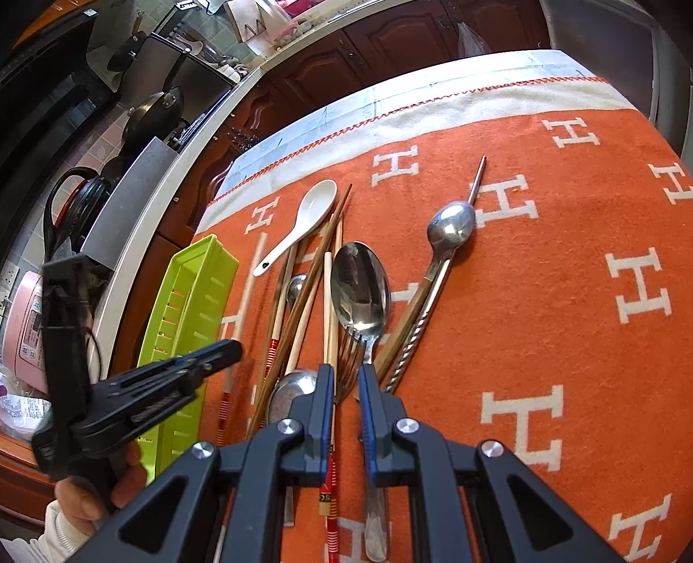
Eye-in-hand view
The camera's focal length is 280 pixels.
Is the large steel spoon seen at (362, 286) less than 33 centimeters away from where the picture was taken? (Y/N) Y.
Distance of the spot at pixel (229, 174) from the lens? 50.7 centimeters.
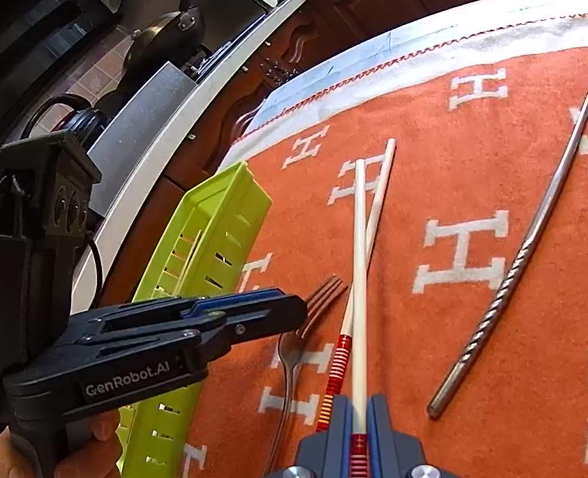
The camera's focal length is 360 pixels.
Is the chopstick seen at (359, 284) less than 20 centimeters away from where the picture was taken? (Y/N) Y.
Distance of the spot at pixel (186, 82) from the lens? 67.1 centimeters.
